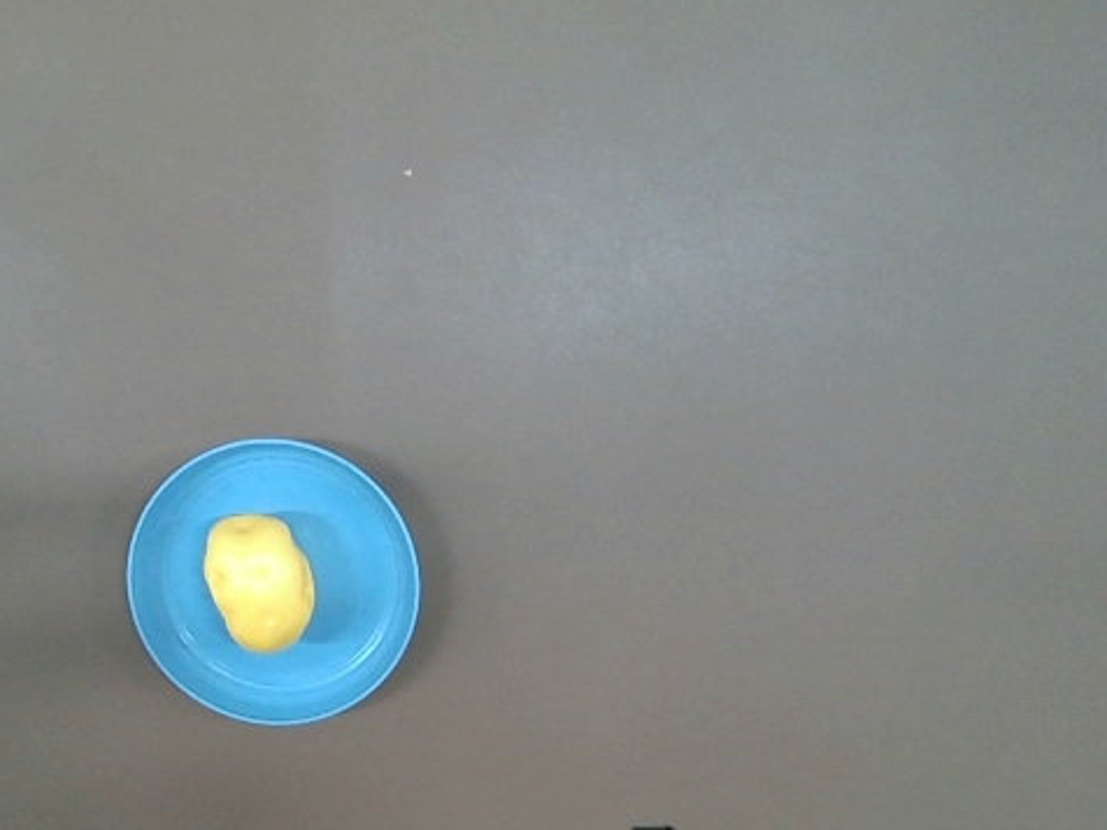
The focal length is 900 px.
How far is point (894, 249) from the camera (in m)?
0.568
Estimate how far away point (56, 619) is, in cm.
63.6
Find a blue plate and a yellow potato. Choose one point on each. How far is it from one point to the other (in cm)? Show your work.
Blue plate: pixel (345, 524), depth ≈ 60.4 cm
Yellow potato: pixel (259, 573), depth ≈ 56.3 cm
Offset in the image plane ≈ 5.9 cm
Depth offset = 60.4 - 56.3 = 4.1 cm
Straight-line distance = sqrt(offset in the image plane^2 + depth offset^2) = sqrt(5.9^2 + 4.1^2) = 7.2 cm
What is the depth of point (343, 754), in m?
0.644
